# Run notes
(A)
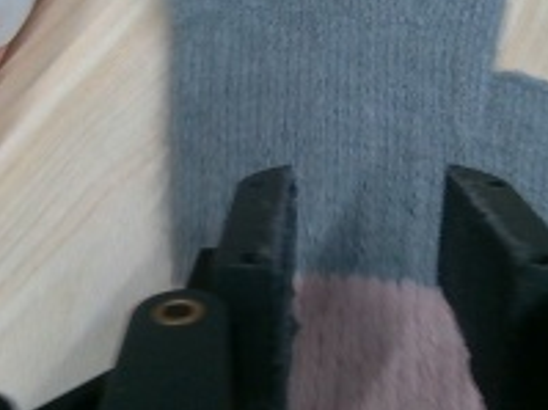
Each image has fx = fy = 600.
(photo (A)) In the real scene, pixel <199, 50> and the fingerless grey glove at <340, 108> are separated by 4 centimetres, point to point.
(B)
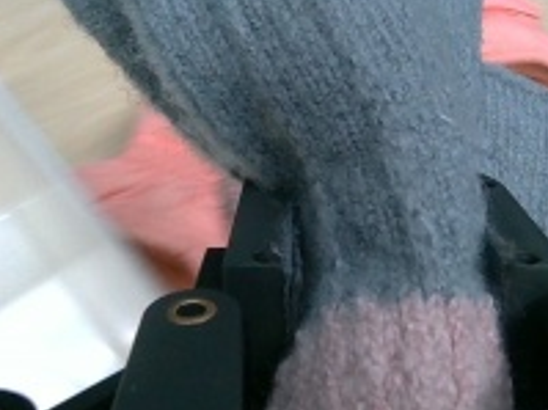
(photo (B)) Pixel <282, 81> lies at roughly 9 centimetres from the camera.
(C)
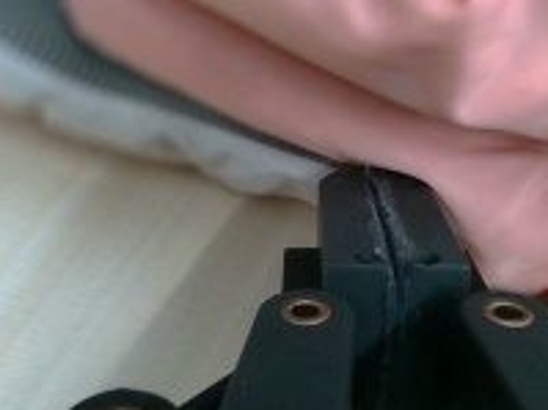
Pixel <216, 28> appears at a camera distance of 9 centimetres.
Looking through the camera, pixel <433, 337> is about 8 centimetres away.
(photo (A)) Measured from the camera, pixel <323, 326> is 14 centimetres away.
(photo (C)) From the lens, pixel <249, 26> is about 9 centimetres away.
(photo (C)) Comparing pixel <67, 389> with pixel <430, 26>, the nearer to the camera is pixel <430, 26>.
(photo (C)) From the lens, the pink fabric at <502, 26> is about 8 centimetres away.
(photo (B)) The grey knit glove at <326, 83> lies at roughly 9 centimetres from the camera.
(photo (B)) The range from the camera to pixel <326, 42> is 9 centimetres.
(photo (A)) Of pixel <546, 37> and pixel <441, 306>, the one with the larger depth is pixel <546, 37>.
